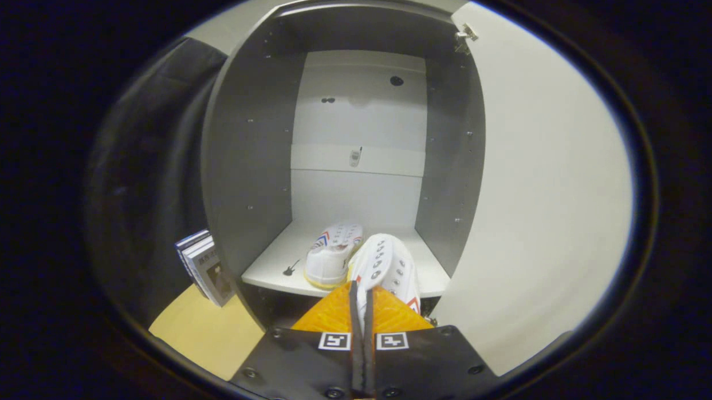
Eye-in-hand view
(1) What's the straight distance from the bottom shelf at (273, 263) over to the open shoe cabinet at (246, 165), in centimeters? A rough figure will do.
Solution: Around 19 centimeters.
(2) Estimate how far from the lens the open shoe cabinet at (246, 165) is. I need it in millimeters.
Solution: Around 261 millimeters.
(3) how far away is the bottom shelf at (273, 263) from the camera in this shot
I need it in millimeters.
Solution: Around 277 millimeters.
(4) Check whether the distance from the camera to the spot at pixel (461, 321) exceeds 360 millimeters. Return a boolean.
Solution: False
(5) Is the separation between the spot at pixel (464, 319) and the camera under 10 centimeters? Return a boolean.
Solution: False
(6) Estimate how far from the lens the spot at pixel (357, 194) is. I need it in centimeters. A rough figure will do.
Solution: Around 49 centimeters.
